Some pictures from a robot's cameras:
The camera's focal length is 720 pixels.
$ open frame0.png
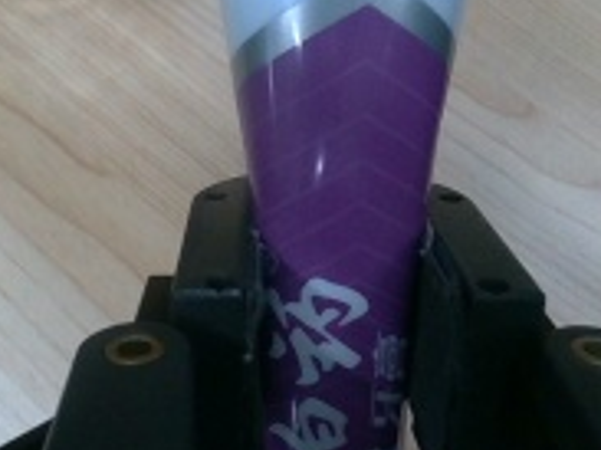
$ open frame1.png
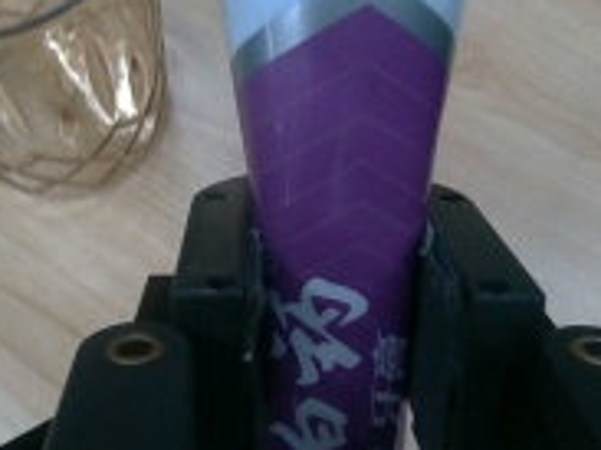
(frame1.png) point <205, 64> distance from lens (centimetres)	25.2
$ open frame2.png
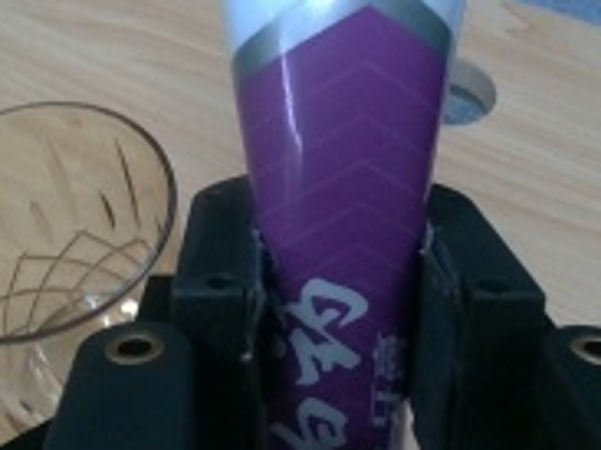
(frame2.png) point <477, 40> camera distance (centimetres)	37.7
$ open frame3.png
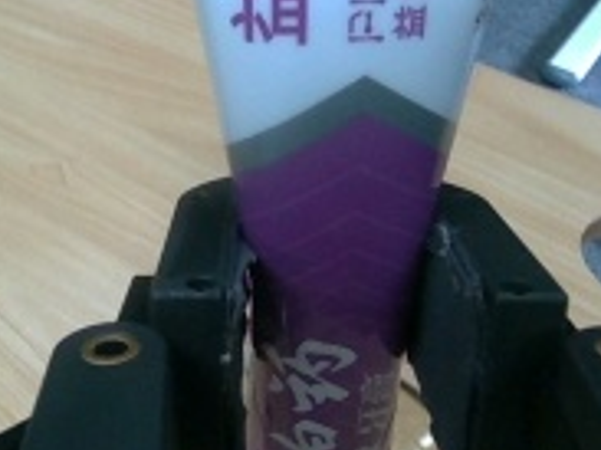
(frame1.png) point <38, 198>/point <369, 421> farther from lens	point <38, 198>
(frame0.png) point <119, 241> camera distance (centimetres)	19.7
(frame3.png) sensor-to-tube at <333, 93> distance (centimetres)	7.5
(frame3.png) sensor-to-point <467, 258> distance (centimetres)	8.4
